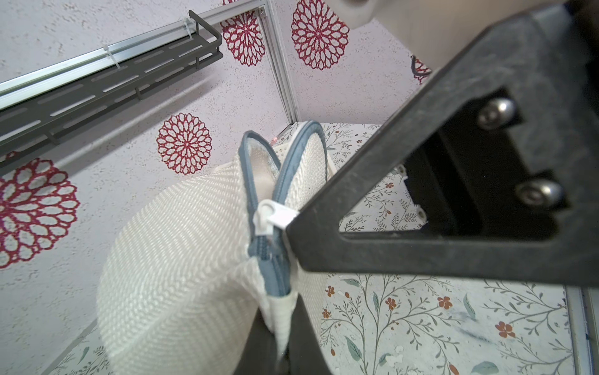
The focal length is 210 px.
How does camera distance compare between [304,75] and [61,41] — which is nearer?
[61,41]

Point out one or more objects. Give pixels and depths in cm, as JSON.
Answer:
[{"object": "desk", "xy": [421, 325], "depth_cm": 30.6}, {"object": "laundry bag", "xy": [181, 247], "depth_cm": 10.0}]

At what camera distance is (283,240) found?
0.239ft

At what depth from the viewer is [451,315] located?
30.4cm

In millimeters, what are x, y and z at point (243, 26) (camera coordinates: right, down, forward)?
(-136, -486, 685)

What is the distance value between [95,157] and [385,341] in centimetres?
65.0

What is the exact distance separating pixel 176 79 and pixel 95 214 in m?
0.347

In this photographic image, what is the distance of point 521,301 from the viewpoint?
29.4 centimetres

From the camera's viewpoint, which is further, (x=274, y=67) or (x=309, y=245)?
(x=274, y=67)

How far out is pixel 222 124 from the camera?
695 mm

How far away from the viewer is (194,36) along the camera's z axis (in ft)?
1.740

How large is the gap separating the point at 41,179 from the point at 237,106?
19.95 inches

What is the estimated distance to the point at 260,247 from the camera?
0.073 m

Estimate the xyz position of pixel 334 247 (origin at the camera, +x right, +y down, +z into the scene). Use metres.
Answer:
(0.015, 0.017, 0.063)

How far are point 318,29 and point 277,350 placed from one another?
807mm

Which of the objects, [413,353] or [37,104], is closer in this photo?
[413,353]

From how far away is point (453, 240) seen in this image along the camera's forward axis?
5.6 cm

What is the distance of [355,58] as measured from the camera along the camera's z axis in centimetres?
66.2
